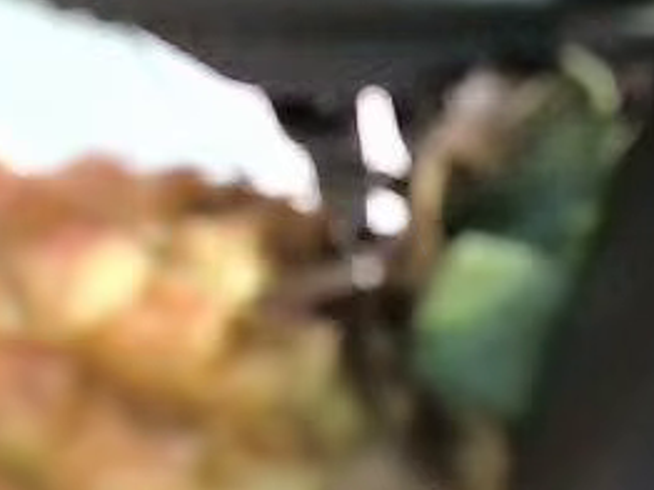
### From this vantage point, how far off is the point at (x=330, y=171)? I need it in m.
The point at (x=330, y=171) sits about 0.132 meters away.

### What's the distance from my viewpoint to the point at (x=315, y=83)? I need it in m.
About 0.071 meters from the camera.

### depth from camera for the point at (x=340, y=483)
I need it in m.
Around 0.104 meters.

